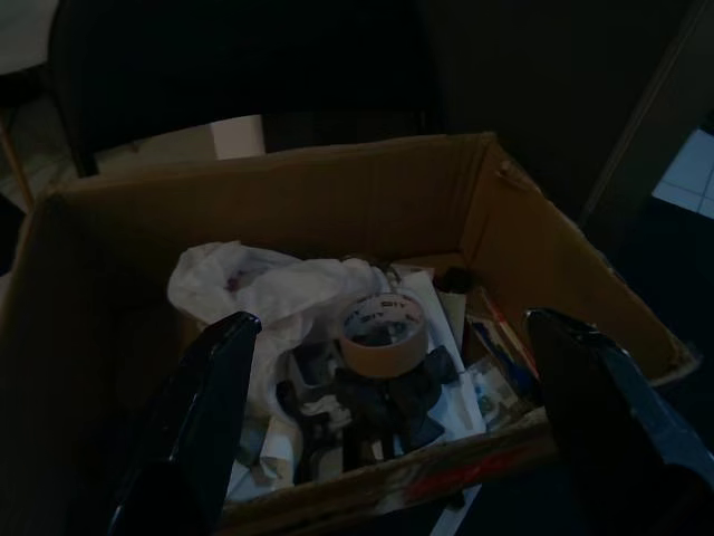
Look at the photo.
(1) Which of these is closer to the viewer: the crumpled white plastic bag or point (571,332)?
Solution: point (571,332)
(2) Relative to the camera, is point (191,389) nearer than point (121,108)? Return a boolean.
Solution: true
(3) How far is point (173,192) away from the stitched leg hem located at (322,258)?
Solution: stitched leg hem not found
